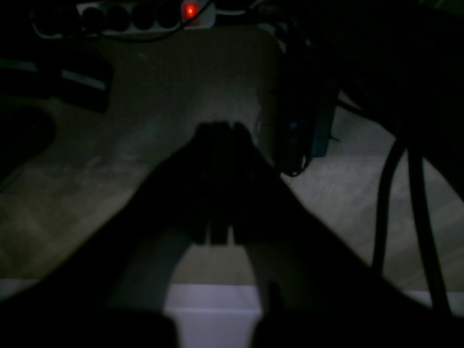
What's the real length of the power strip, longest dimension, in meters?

0.208 m

